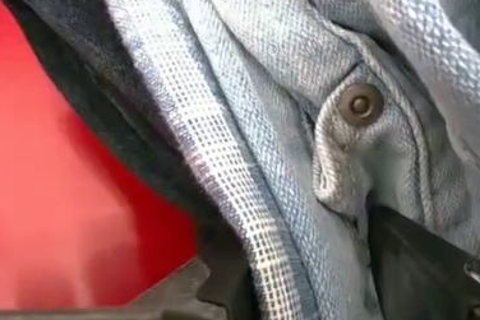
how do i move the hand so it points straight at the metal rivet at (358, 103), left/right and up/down Right 7 millimeters, then up 34 millimeters
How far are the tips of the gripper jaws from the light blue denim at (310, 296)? ~28 millimeters
